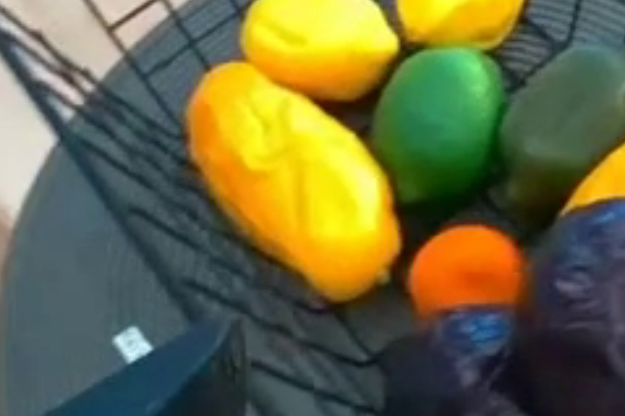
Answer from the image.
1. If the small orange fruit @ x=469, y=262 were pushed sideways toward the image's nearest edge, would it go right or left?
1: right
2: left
1: right
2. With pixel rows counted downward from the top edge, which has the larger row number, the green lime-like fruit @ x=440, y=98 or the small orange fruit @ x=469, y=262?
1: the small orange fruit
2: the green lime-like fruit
1: the small orange fruit
